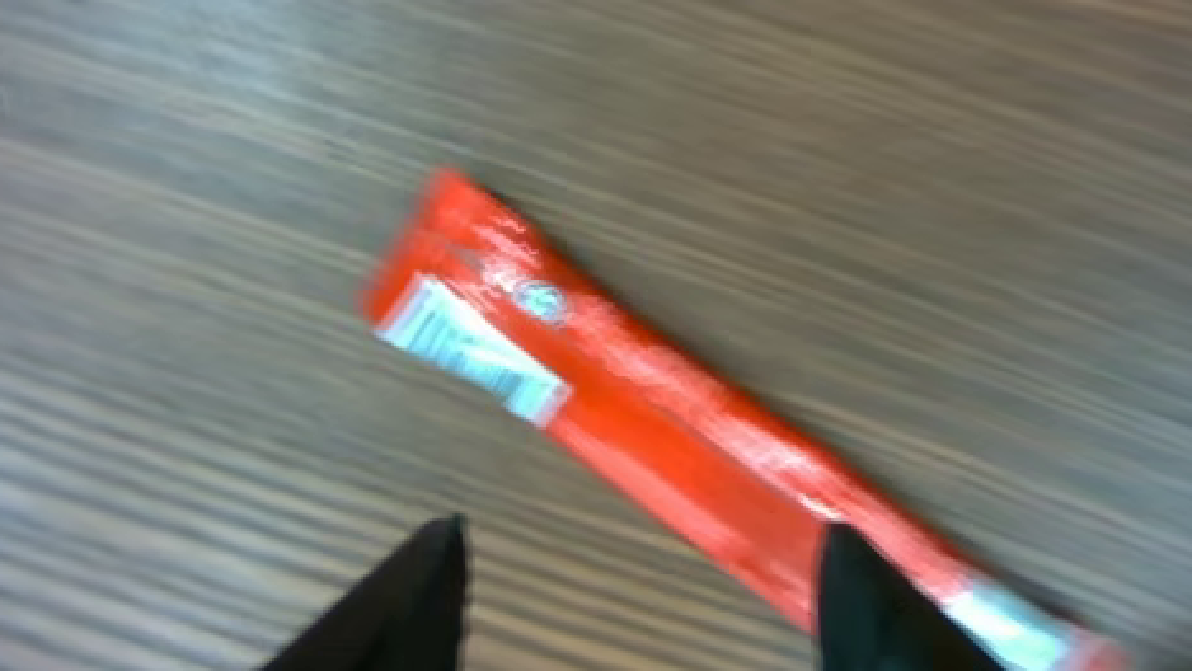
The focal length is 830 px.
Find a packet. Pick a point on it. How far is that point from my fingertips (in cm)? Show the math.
Where the fingertips would meet: pixel (638, 560), depth ≈ 9.5 cm
Packet: pixel (481, 301), depth ≈ 16.0 cm
Forward = object depth - fingertip depth = 16.0 - 9.5 = 6.5 cm
Right of the fingertips ≈ -3.1 cm
Down from the fingertips ≈ -2.6 cm
Straight-line distance = √(forward² + right² + down²) = √(6.5² + (-3.1)² + (-2.6)²) = 7.7 cm
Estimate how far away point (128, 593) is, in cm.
17.1
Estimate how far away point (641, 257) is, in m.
0.158
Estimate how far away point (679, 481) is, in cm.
16.1
